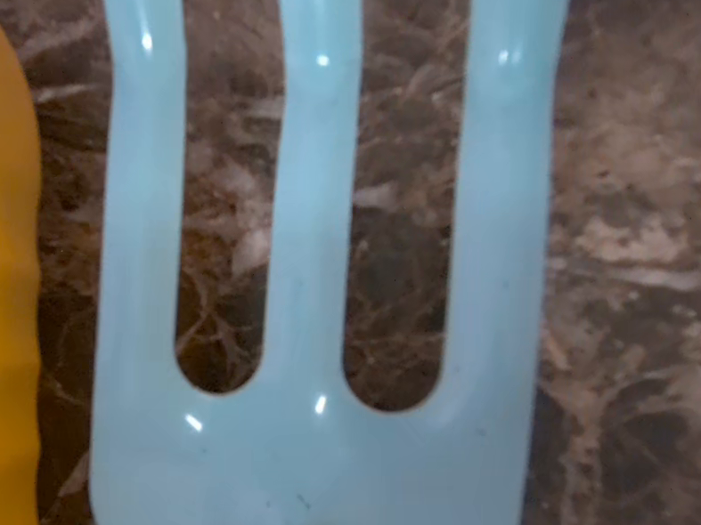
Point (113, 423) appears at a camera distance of one hundred two millimetres.
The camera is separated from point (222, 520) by ninety-seven millimetres.
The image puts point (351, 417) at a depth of one hundred two millimetres.
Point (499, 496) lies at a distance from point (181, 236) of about seventy-one millimetres.
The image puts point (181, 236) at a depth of one hundred twelve millimetres.
